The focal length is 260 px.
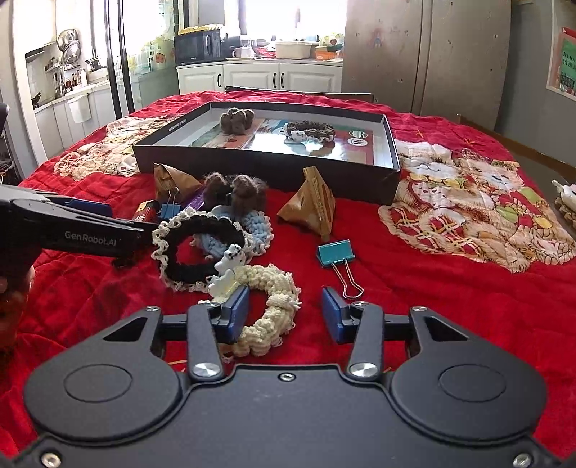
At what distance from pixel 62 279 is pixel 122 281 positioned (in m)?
0.074

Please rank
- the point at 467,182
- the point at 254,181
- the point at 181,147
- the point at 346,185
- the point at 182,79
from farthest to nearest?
the point at 182,79 → the point at 467,182 → the point at 181,147 → the point at 346,185 → the point at 254,181

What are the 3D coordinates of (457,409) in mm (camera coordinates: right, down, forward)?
(34, 37, 36)

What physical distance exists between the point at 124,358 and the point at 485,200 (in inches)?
14.75

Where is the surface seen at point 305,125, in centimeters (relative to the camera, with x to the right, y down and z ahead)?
(3.0, -15.5, 39.1)

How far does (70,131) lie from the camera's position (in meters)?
2.372

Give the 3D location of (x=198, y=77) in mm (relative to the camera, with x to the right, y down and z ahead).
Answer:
(-700, -1190, 1831)

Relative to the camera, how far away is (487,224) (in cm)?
23.7

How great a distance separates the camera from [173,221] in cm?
17.6

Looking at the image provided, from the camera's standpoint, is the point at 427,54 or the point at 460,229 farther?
the point at 427,54

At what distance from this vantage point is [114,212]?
25.5cm

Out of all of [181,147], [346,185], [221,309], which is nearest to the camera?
[221,309]

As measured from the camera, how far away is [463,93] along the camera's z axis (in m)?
1.058

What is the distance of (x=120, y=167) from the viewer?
332 mm

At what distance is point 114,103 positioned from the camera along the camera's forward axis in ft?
4.904

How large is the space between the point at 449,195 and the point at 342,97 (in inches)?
20.82

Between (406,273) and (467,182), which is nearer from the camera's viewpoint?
(406,273)

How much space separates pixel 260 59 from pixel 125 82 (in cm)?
100.6

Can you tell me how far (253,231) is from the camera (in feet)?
0.705

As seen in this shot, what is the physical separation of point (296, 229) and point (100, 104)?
2.852 meters

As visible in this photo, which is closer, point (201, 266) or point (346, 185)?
point (201, 266)

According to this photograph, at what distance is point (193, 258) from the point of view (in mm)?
202

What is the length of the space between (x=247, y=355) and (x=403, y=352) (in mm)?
90
